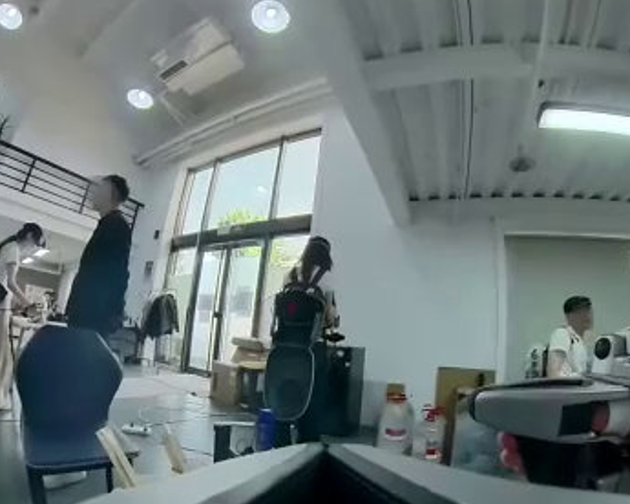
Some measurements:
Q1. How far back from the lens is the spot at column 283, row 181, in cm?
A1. 476.4 centimetres.

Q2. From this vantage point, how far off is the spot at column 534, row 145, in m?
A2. 1.980 metres.

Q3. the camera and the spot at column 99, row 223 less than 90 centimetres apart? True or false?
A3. False.

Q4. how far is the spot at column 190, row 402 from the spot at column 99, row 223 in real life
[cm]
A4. 228.0 centimetres.

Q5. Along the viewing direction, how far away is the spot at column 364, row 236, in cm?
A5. 352.4 centimetres.

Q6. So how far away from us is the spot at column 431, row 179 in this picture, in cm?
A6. 285.9 centimetres.

